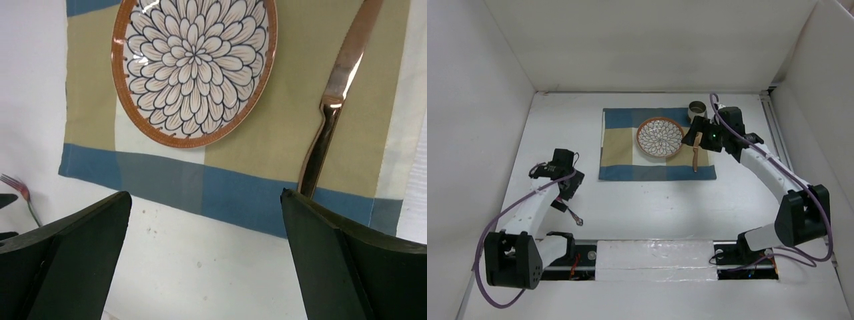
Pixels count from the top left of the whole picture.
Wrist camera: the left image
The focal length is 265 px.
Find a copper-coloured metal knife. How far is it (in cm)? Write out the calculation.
Position in the image: (333, 100)
Endpoints: (324, 91), (345, 98)
Apparent size = sqrt((345 - 324)^2 + (98 - 91)^2) = 22 px
Real size ≈ 1.9 cm
Depth = focal length * real size / apparent size = 265 * 1.9 / 22 = 22.9 cm
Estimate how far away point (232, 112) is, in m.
0.267
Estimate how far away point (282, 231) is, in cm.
27.7
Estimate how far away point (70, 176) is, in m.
0.429
